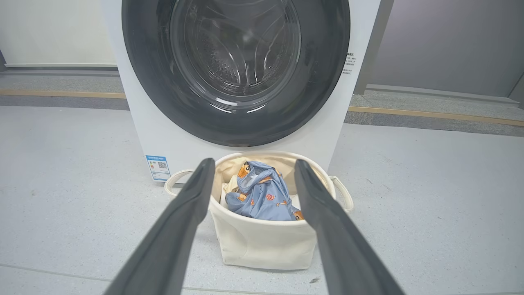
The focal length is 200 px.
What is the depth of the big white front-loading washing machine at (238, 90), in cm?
52.5
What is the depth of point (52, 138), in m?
1.000
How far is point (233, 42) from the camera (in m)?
0.485
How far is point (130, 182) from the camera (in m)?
0.775
